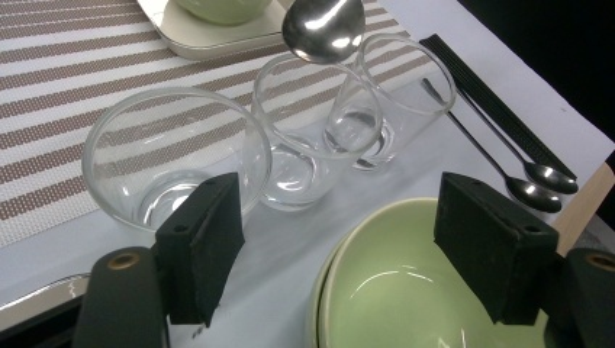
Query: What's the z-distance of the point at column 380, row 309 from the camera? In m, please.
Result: 0.185 metres
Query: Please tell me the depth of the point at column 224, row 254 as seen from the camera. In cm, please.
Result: 8.4 centimetres
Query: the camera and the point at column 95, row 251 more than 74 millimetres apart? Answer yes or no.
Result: yes
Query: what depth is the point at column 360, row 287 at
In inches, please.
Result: 7.2 inches
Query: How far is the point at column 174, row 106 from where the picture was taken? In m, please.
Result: 0.152 metres
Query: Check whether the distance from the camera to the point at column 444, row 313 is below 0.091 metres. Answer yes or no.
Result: no
